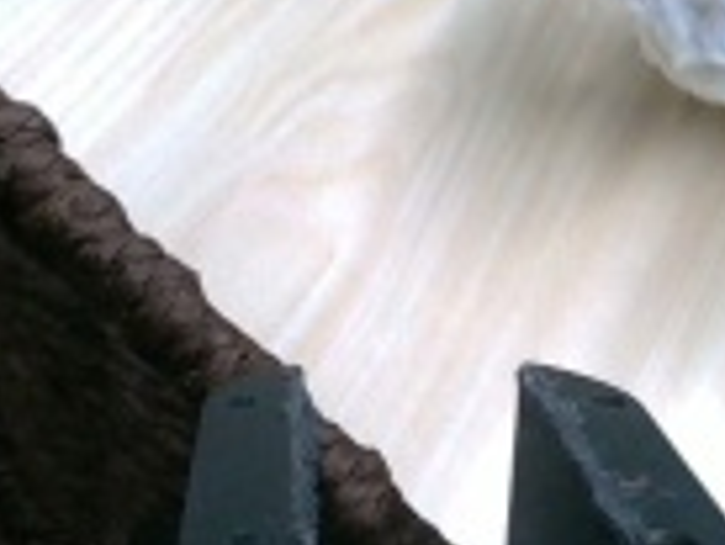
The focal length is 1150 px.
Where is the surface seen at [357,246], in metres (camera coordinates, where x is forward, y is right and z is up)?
(0.275, -0.002, 0.006)

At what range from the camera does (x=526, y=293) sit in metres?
0.278

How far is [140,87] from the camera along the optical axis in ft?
0.935

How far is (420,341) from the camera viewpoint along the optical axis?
0.264 metres

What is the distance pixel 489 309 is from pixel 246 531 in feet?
0.656

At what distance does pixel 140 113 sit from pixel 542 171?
0.334ft

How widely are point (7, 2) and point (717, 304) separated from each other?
0.628 ft

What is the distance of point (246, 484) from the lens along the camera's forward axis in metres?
0.084

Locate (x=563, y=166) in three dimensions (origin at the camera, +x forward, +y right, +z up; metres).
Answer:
(0.301, 0.051, 0.026)

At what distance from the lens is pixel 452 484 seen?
24.7cm

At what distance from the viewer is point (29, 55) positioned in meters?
0.283

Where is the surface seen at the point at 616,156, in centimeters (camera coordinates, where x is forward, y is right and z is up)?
(30.7, 6.6, 3.0)

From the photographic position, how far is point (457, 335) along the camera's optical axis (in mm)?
267

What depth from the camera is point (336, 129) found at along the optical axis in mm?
291

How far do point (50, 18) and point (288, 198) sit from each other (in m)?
0.077

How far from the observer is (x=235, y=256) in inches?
10.45
